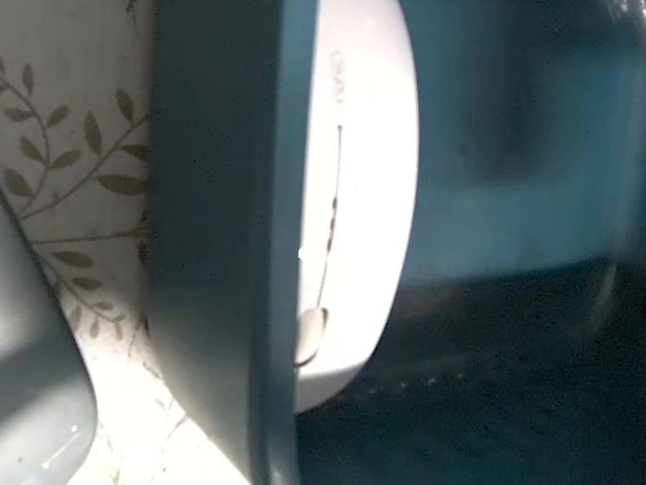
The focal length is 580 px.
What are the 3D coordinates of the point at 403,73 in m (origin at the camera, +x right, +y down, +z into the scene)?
(0.016, -0.034, 0.135)

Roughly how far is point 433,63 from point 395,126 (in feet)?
0.194

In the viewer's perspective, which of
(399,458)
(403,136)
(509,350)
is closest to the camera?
(403,136)

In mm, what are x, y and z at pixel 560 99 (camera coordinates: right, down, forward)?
(79, -47, 231)

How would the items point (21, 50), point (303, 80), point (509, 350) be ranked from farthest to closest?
point (509, 350) > point (21, 50) > point (303, 80)

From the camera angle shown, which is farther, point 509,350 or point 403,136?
point 509,350

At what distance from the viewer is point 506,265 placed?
22.4 centimetres

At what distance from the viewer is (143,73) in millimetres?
126

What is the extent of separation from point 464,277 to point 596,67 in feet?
0.309

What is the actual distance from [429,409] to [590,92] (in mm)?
131

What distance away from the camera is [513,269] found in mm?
227

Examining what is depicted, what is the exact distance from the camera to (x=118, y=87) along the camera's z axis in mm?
122

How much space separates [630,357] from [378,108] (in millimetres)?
173

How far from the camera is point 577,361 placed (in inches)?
9.60

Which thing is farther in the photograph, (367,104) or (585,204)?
(585,204)

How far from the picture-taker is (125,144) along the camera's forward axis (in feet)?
0.411

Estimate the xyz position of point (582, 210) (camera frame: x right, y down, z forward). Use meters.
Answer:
(0.095, -0.012, 0.252)

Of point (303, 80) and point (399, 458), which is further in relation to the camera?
point (399, 458)

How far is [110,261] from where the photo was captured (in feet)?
0.415

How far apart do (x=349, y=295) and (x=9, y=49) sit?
0.285ft

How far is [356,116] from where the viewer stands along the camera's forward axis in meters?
0.123

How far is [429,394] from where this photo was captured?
7.64 inches

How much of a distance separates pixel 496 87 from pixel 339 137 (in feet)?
0.337
